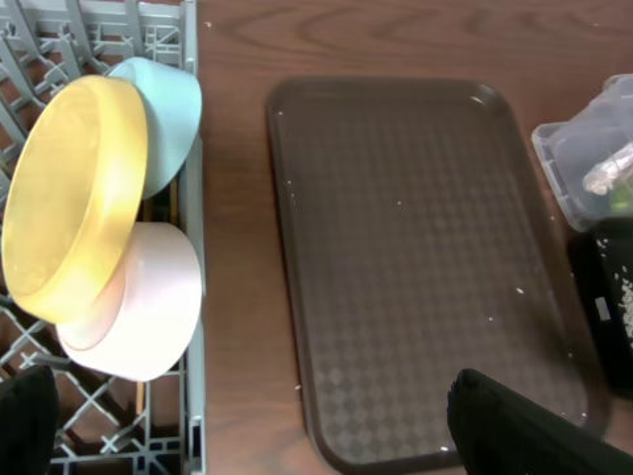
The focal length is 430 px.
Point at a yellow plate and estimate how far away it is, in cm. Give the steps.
Location: (77, 182)
Edge pixels: (35, 314), (113, 78)
Size in pixels = √((113 - 35)² + (314 - 78)²) = 249 px
Physical size ≈ 16.1 cm
Depth = focal length · physical size / size in pixels = 430 · 16.1 / 249 = 27.8 cm
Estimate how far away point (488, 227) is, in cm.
46.1
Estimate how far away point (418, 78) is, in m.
0.503
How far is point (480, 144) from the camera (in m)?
0.498
